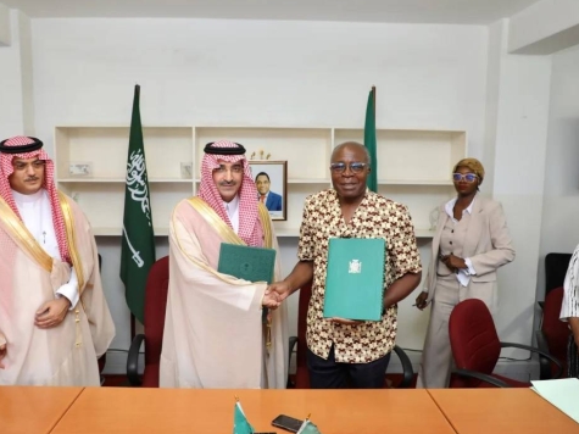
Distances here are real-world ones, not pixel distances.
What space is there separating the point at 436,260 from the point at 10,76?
3.57 metres

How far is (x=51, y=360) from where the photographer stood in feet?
6.59

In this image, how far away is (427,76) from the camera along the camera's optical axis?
3.92 m

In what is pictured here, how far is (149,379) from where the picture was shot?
2.39 metres

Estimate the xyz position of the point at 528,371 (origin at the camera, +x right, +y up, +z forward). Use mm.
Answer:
(2068, -1338, 3966)

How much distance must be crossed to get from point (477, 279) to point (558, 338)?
0.68m

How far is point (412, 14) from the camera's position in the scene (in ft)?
11.9

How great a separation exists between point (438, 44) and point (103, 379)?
400 centimetres

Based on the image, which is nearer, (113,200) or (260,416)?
(260,416)

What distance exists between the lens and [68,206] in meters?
2.15

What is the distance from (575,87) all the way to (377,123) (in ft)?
5.84

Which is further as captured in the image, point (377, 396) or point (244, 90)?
point (244, 90)

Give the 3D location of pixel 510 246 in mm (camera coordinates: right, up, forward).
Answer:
(1487, -202, 3086)

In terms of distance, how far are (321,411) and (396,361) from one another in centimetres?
272

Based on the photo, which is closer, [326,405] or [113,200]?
[326,405]

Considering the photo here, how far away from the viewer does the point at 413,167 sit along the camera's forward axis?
4.05 meters

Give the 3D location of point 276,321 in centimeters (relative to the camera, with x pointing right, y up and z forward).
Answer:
(-7, -54, 232)

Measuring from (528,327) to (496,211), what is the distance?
59.5 inches

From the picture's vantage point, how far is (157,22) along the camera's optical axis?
368cm

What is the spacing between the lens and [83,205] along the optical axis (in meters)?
3.84

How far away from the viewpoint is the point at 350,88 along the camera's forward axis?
3.86 meters
